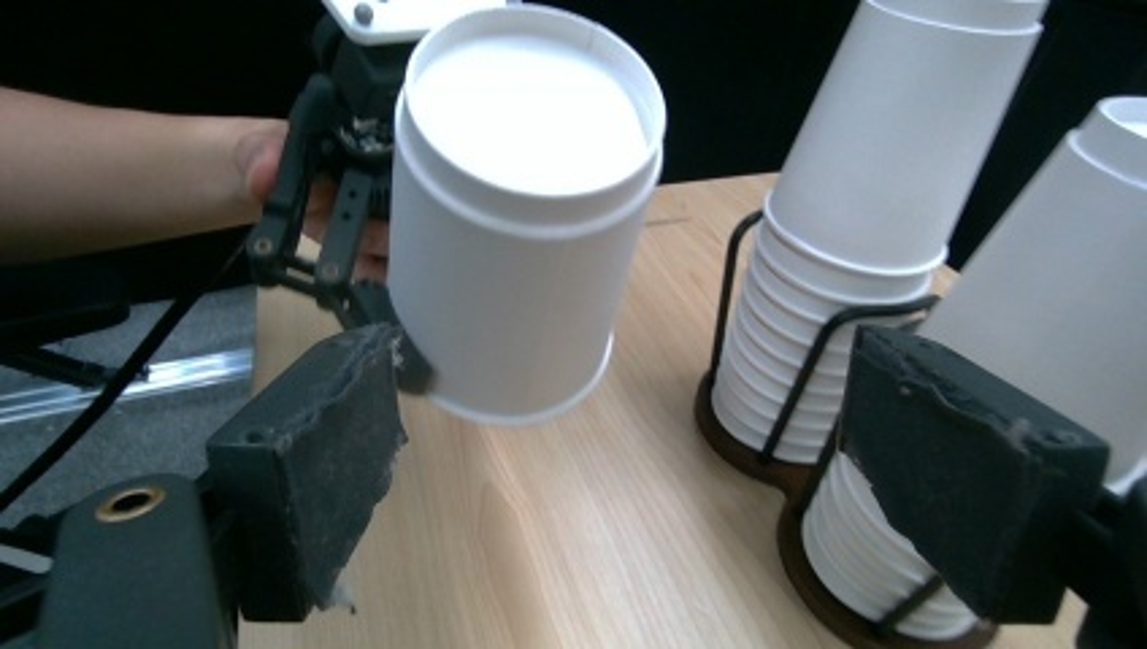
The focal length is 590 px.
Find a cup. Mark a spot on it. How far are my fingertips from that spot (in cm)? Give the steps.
Where the fingertips would meet: at (618, 358), depth ≈ 11.2 cm
Cup: at (520, 231), depth ≈ 13.5 cm
Forward = object depth - fingertip depth = 13.5 - 11.2 = 2.3 cm
Right of the fingertips ≈ -2.1 cm
Down from the fingertips ≈ -2.8 cm
Distance = sqrt(forward^2 + right^2 + down^2) = sqrt(2.3^2 + (-2.1)^2 + (-2.8)^2) = 4.2 cm
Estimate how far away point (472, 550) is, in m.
0.301
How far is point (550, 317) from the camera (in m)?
0.158
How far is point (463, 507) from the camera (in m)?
0.320
